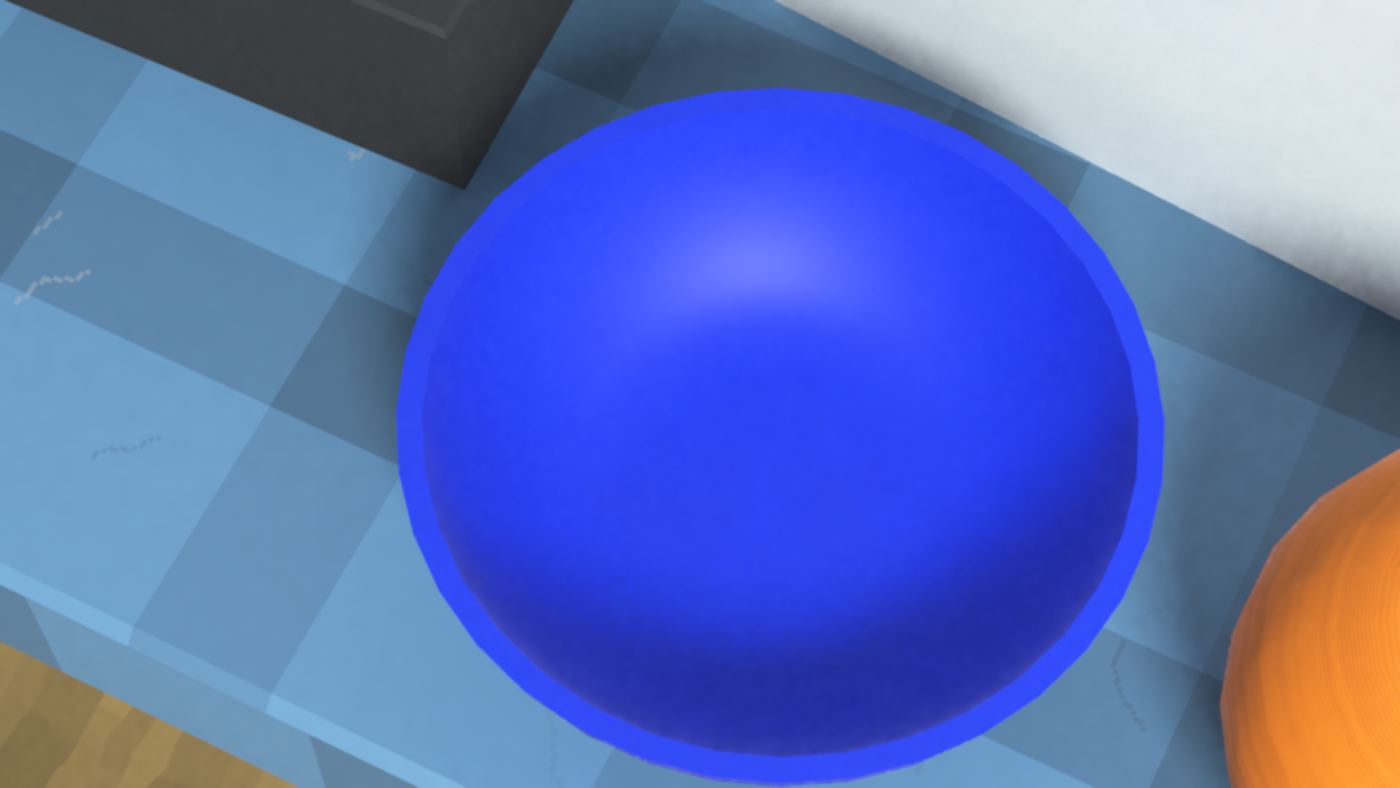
**Question:** Between the spot at pixel (x=1059, y=552) and the spot at pixel (x=16, y=773), which is further from where the shot was taken? Answer in a sentence.
**Answer:** The spot at pixel (x=16, y=773) lies farther out.

**Question:** what depth is the spot at pixel (x=793, y=221) at
Answer in a sentence.
**Answer:** The spot at pixel (x=793, y=221) sits about 15.2 inches away.

**Question:** How far back from the lens is the spot at pixel (x=592, y=354)? Tell me briefly.
**Answer:** Somewhere near 15.1 inches.

**Question:** What distance separates the spot at pixel (x=1059, y=552) from the bowl at (x=780, y=436)? Tell me briefly.
**Answer:** About 1.5 inches.

**Question:** is the bowl at (x=780, y=436) further away than 30 inches from cam
(yes/no)
**Answer:** No

**Question:** The spot at pixel (x=170, y=374) — depth? Tell me briefly.
**Answer:** Approximately 15.4 inches.

**Question:** Camera-to-spot at pixel (x=310, y=608) range? Tell me briefly.
**Answer:** Looks like 14.8 inches.

